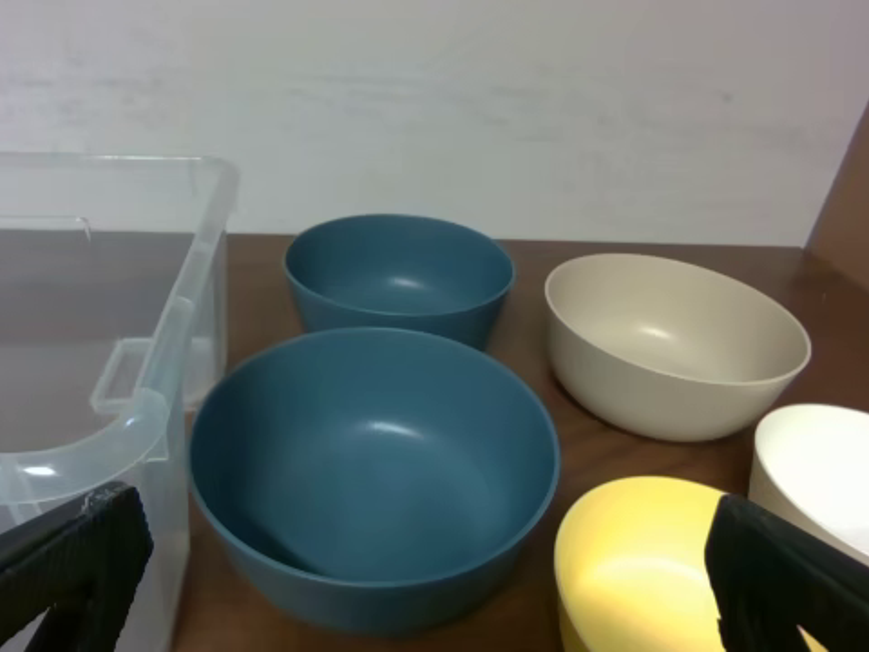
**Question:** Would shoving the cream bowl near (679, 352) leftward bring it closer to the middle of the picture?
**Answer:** Yes.

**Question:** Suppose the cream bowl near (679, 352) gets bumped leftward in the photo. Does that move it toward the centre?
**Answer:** Yes.

